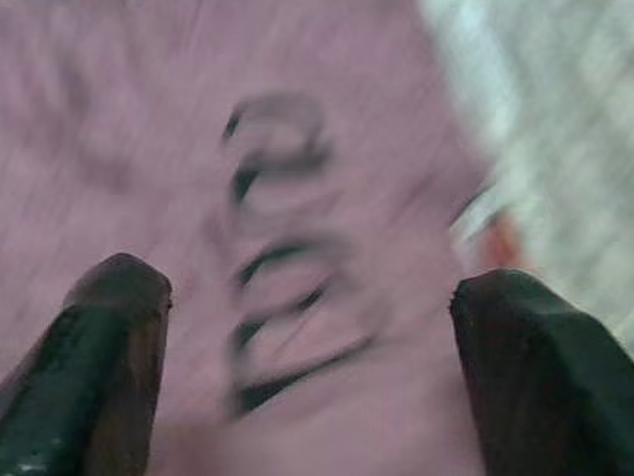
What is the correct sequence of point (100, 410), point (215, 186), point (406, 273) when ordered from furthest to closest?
point (215, 186), point (406, 273), point (100, 410)

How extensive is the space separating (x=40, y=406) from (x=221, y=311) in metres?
0.118

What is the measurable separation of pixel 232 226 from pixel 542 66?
0.882 ft

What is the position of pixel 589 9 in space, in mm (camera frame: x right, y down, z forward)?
(198, -167, 467)

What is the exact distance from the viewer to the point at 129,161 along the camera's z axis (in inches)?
9.32

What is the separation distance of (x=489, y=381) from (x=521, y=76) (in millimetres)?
328

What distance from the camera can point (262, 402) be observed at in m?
0.148

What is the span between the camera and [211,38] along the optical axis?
1.072 ft

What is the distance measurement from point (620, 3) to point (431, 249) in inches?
15.11

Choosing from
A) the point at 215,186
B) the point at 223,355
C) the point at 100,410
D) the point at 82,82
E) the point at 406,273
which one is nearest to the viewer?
the point at 100,410

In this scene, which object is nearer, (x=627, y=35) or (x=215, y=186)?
(x=215, y=186)

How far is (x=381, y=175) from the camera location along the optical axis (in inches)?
9.12

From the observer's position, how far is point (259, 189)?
225 mm

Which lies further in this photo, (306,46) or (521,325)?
(306,46)

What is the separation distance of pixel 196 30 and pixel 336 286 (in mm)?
214

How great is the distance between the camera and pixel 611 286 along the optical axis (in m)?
0.251

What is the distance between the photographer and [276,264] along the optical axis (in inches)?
7.59

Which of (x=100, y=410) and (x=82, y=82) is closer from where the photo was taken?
(x=100, y=410)

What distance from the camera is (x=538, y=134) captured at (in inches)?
13.04

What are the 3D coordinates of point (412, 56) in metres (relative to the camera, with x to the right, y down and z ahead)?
(0.047, -0.090, 0.308)

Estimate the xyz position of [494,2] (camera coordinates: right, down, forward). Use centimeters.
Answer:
(13.0, -17.4, 46.4)

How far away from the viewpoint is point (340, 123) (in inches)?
10.18

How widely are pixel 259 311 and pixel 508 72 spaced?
10.78 inches
